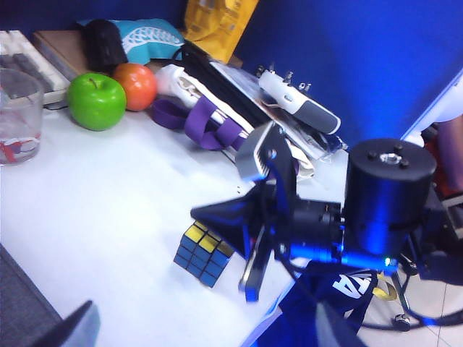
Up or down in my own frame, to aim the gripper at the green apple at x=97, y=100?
down
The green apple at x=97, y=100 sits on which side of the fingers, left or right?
left
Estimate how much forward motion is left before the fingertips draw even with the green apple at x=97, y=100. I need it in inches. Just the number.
15.2
